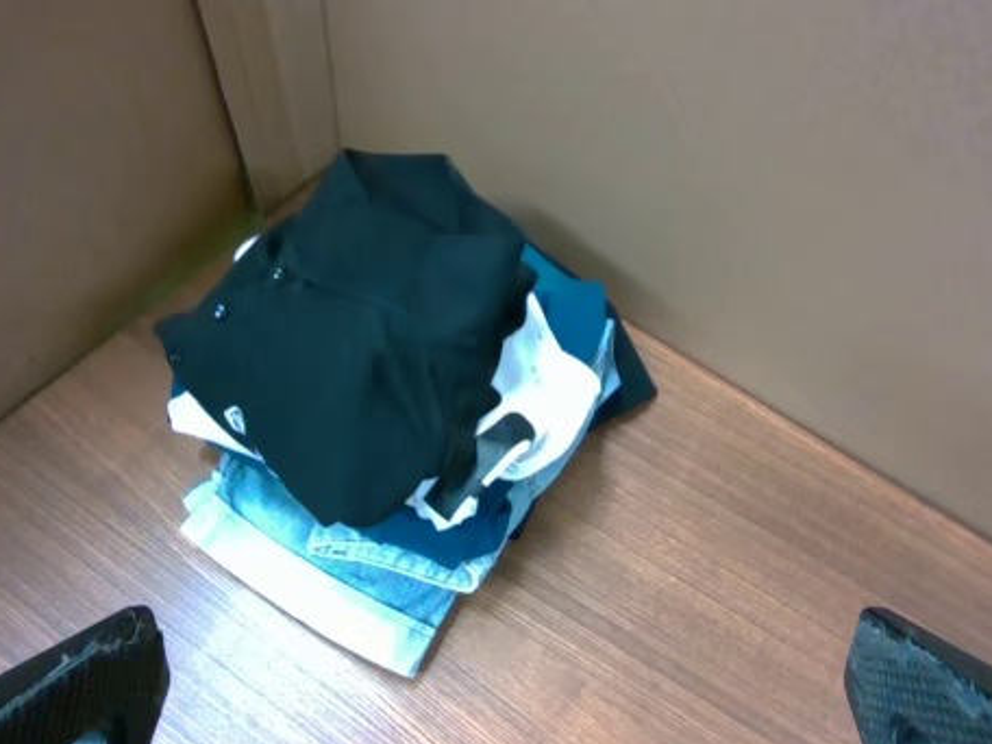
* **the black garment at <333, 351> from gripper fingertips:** 313 mm.
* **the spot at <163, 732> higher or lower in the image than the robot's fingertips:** Lower.
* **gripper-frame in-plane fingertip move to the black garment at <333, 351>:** 98 mm left, 78 mm down.
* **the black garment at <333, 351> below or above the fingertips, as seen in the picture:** Above.
